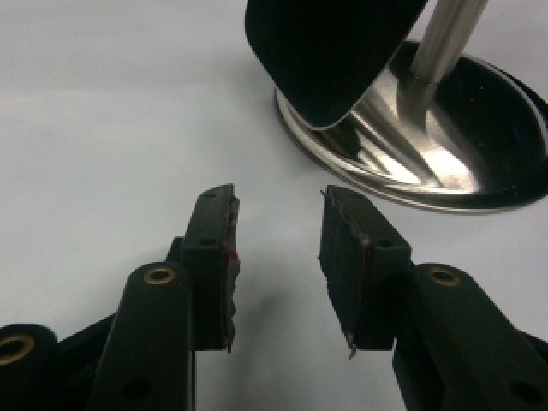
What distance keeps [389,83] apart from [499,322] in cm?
15.3

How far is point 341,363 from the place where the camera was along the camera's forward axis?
0.372 ft

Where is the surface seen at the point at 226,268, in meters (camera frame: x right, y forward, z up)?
(-0.009, 0.074, -0.012)

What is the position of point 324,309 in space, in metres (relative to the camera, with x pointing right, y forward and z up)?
(0.016, 0.124, -0.034)

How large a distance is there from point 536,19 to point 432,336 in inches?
12.94

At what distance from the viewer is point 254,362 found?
11.1 centimetres

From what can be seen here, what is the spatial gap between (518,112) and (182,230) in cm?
17.1

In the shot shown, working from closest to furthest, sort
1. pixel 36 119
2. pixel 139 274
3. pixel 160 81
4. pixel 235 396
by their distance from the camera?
1. pixel 139 274
2. pixel 235 396
3. pixel 36 119
4. pixel 160 81

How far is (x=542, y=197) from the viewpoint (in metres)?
0.165

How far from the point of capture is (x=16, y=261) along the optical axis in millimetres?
123

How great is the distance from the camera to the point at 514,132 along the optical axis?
0.183 metres

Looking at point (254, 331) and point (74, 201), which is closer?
point (254, 331)

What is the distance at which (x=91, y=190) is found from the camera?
147 mm

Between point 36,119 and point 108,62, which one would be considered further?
point 108,62

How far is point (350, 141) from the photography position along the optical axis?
171mm

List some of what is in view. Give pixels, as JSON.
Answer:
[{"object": "steel ladle", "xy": [327, 52]}]

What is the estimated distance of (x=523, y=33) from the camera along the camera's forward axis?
27.3cm

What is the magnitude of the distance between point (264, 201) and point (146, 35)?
15.6cm
